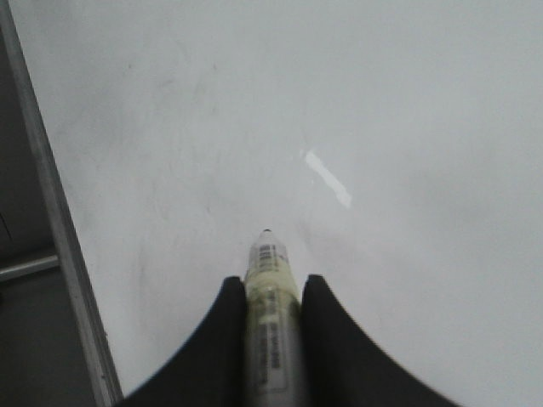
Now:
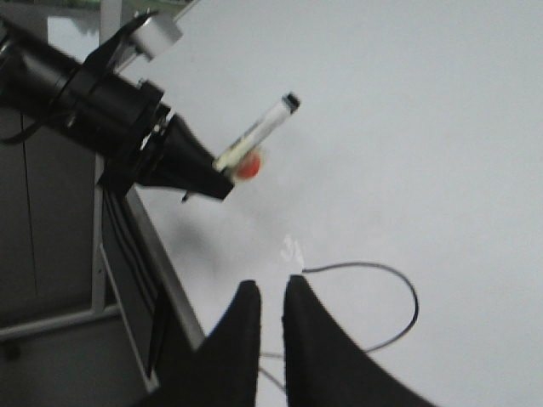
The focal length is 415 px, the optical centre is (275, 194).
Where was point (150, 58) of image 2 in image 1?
moved
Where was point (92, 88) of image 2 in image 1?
moved
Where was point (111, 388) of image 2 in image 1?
hidden
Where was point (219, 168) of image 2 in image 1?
moved
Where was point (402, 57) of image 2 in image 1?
out of view
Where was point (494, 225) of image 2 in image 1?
out of view
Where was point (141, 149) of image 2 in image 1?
moved
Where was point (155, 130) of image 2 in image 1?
moved
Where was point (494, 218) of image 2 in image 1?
out of view
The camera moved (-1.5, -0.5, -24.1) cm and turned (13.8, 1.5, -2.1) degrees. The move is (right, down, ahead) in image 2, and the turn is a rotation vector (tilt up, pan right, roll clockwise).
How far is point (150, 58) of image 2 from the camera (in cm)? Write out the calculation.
Same point in image 1: it moved, so can't triangulate
Depth ≈ 28.7 cm
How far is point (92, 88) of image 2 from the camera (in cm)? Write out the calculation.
Same point in image 1: it moved, so can't triangulate
Depth ≈ 28.7 cm
